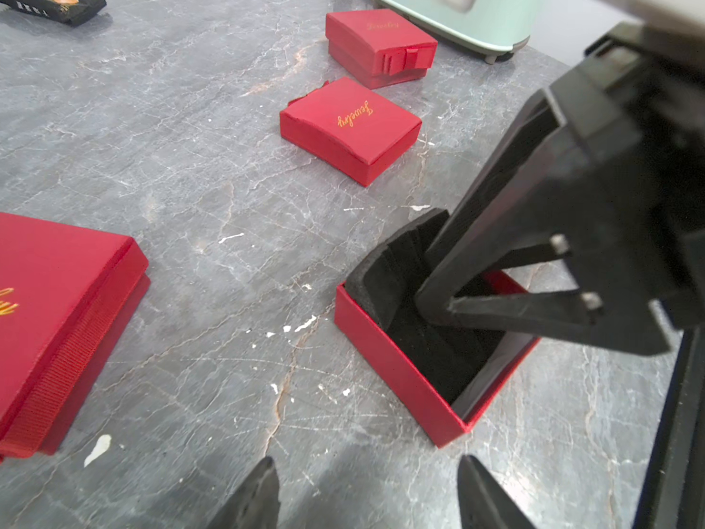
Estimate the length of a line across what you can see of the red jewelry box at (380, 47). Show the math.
True size ≈ 11.3 cm
Opposite edges: (330, 52), (437, 43)
Size in the image = sqrt((437 - 330)^2 + (52 - 43)^2) = 107 px
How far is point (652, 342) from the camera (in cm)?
9.3
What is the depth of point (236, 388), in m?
0.152
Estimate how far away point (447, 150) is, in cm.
29.2
